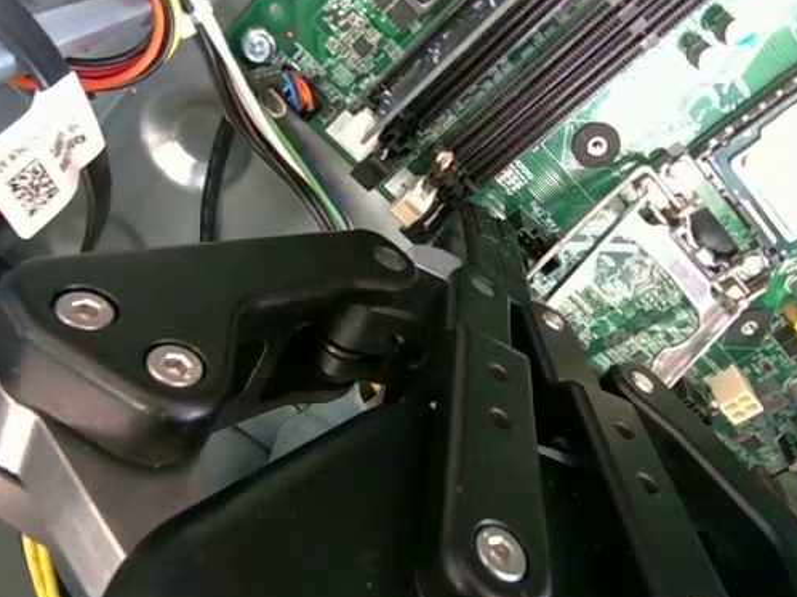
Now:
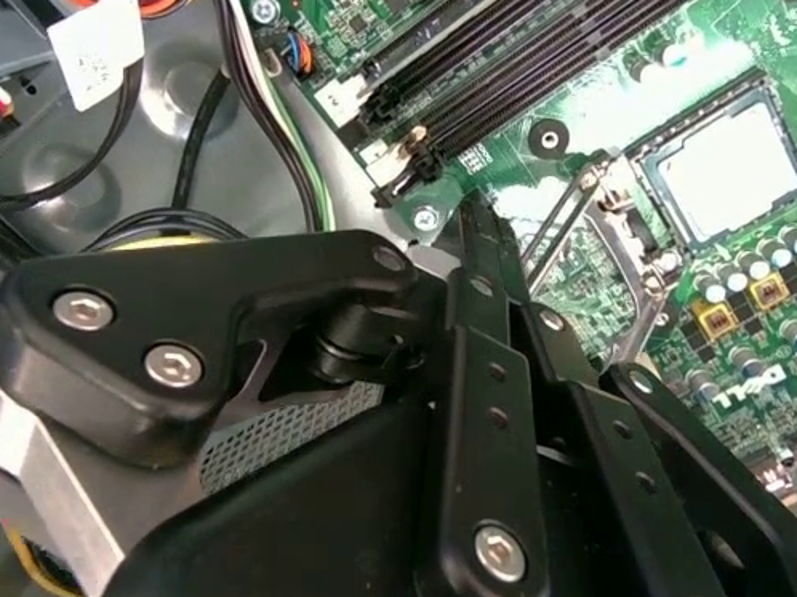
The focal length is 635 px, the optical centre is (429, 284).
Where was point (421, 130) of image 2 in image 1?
[447, 156]
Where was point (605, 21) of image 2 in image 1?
[650, 4]
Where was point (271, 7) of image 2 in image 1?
[264, 42]
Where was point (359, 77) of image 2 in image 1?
[366, 112]
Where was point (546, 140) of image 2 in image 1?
[593, 146]
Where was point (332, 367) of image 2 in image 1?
moved
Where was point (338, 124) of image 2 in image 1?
[356, 158]
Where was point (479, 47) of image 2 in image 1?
[503, 53]
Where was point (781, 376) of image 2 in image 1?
out of view
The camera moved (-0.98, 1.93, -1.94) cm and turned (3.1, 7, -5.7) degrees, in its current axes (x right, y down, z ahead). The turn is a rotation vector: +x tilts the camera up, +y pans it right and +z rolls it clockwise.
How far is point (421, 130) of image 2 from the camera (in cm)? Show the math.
Same point in image 1: (447, 156)
Lens distortion: small
With the camera's turn undone = (447, 156) rotated by (-3.1, -7, 5.7) degrees = (380, 190)
Parallax in y = 190 - 130 = 60 px
Pixels from centre = 190 - 284 = -94 px
Depth = (focal length * move down - pixels from centre * move ahead) / parallax = (635 * 1.93 - (-94) * (-1.94)) / 60 = (1225.55 - 182.36) / 60 = 1043.19 / 60 = 17.4 cm
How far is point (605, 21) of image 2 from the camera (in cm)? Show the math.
Same point in image 1: (650, 4)
Lens distortion: small
With the camera's turn undone = (650, 4) rotated by (-3.1, -7, 5.7) degrees = (586, 71)
Parallax in y = 71 - 21 = 50 px
Pixels from centre = 71 - 284 = -213 px
Depth = (focal length * move down - pixels from centre * move ahead) / parallax = (635 * 1.93 - (-213) * (-1.94)) / 50 = (1225.55 - 413.22) / 50 = 812.33 / 50 = 16.2 cm
